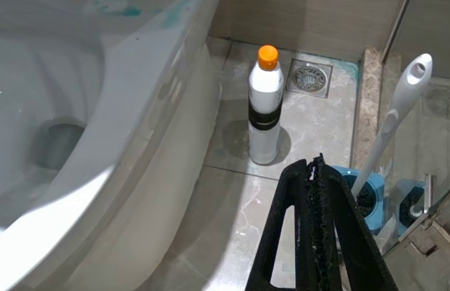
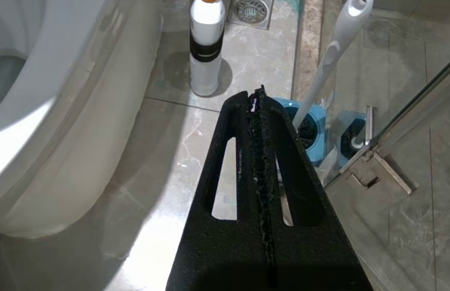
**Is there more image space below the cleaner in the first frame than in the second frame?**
No.

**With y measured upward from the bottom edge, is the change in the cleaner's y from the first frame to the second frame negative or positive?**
Positive.

